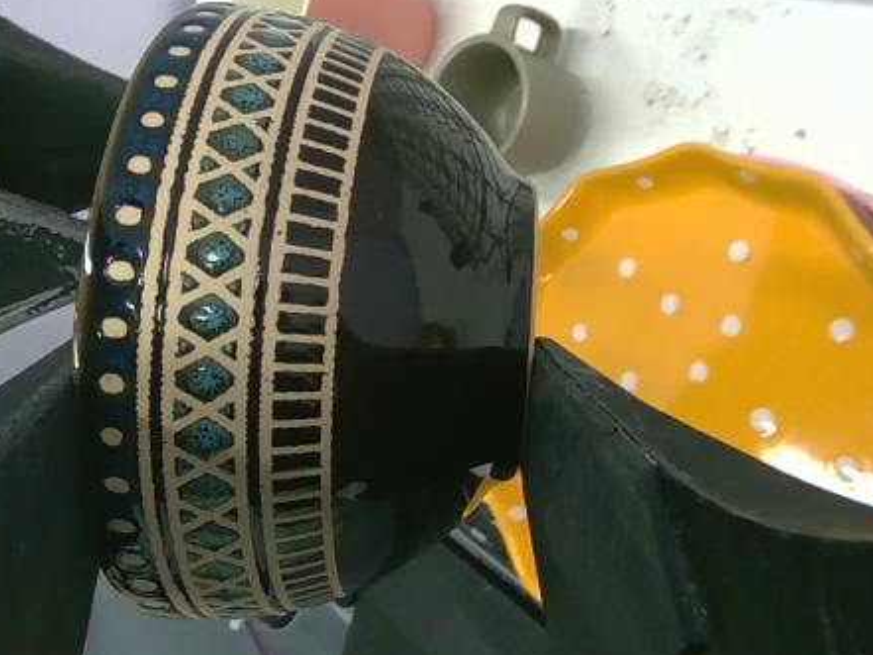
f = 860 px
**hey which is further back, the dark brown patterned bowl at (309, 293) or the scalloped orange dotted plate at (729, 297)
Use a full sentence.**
In this photo, of the dark brown patterned bowl at (309, 293) and the scalloped orange dotted plate at (729, 297), the more distant one is the scalloped orange dotted plate.

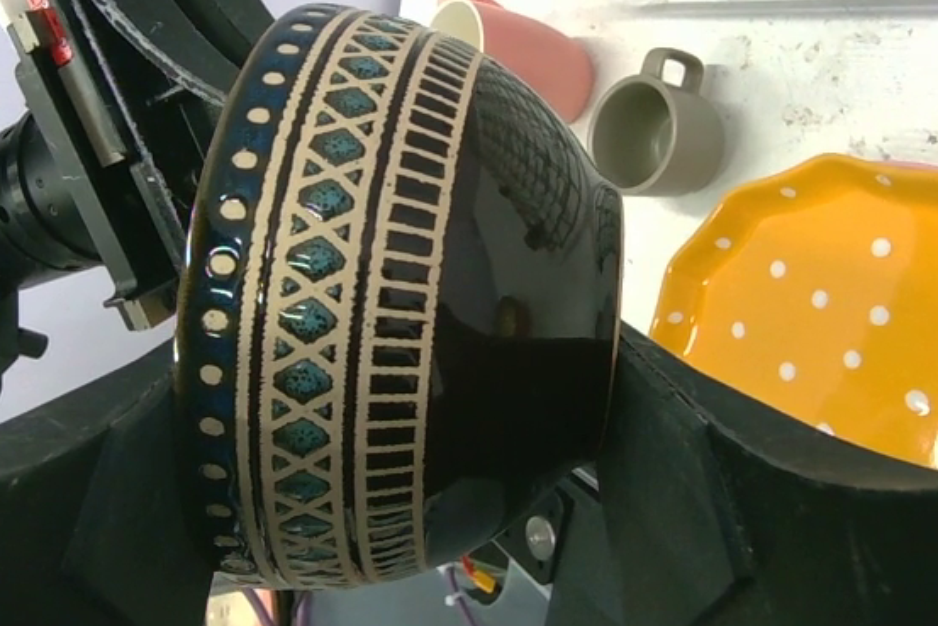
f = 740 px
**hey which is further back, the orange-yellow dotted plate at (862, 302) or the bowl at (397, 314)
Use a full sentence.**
In this photo, of the orange-yellow dotted plate at (862, 302) and the bowl at (397, 314), the more distant one is the orange-yellow dotted plate.

